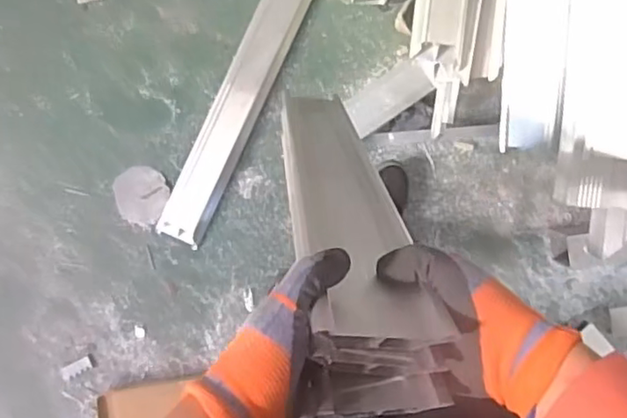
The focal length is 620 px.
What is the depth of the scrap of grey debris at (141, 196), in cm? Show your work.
Opposite edges: (141, 165), (141, 227)
Physical size ≈ 12.9 cm
Size in the image = 227 − 165 = 62 px
Distance from the camera = focal length × physical size / size in the image = 620 × 12.9 / 62 = 129.0 cm
